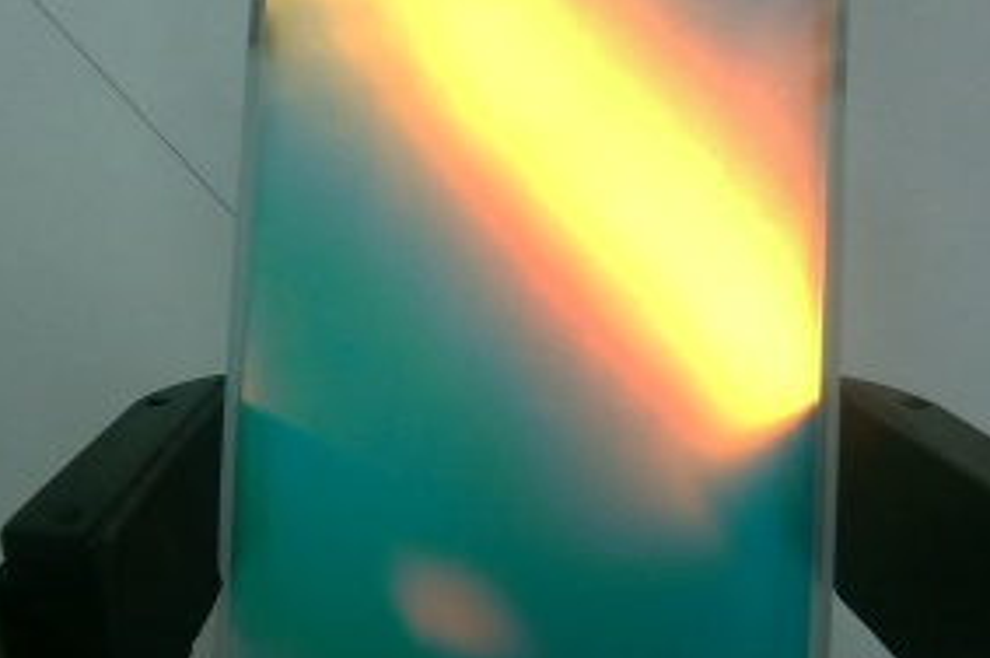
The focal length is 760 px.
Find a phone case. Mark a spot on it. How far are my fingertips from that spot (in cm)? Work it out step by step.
Where the fingertips would meet: pixel (510, 428), depth ~ 11.2 cm
Phone case: pixel (529, 484), depth ~ 8.2 cm
Forward = object depth - fingertip depth = 8.2 - 11.2 = -3.0 cm
Right of the fingertips ~ 0.0 cm
Down from the fingertips ~ 0.4 cm
Straight-line distance = sqrt(forward**2 + right**2 + down**2) = sqrt((-3.0)**2 + 0.0**2 + 0.4**2) = 3.0 cm
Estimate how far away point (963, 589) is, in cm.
7.0
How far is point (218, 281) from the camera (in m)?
0.15
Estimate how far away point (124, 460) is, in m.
0.07
